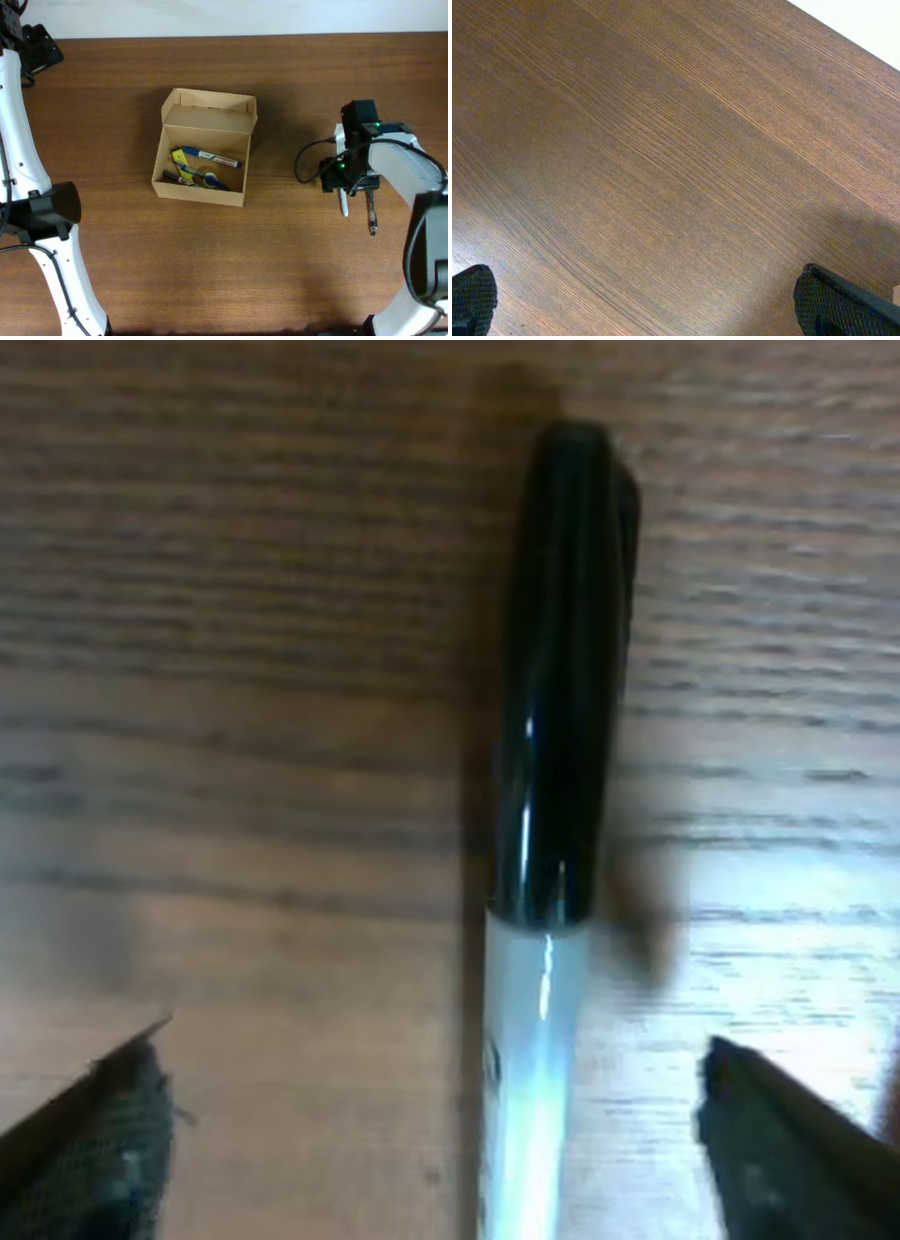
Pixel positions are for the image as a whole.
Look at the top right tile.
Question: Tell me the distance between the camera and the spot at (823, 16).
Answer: around 38.5 cm

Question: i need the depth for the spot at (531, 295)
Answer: around 35.4 cm

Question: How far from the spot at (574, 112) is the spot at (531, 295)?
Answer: around 22.5 cm

